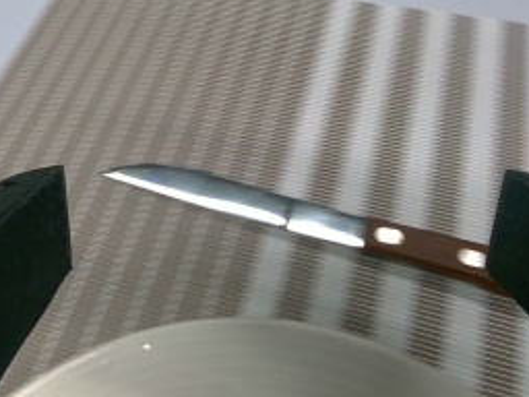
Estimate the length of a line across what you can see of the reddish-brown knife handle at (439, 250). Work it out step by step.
True span ~ 1.3 cm
Edge pixels: (433, 271), (444, 236)
Span in pixels = sqrt((444 - 433)**2 + (271 - 236)**2) = 37 px
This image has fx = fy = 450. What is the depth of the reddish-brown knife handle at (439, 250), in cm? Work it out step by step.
Distance from the camera = focal length * true span / span in pixels = 450 * 1.3 / 37 = 15.8 cm
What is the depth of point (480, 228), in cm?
15.8
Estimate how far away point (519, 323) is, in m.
0.143
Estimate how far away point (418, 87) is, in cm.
18.9
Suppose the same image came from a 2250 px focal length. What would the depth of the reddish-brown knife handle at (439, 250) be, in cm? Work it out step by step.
Distance from the camera = focal length * true span / span in pixels = 2250 * 1.3 / 37 = 79.1 cm
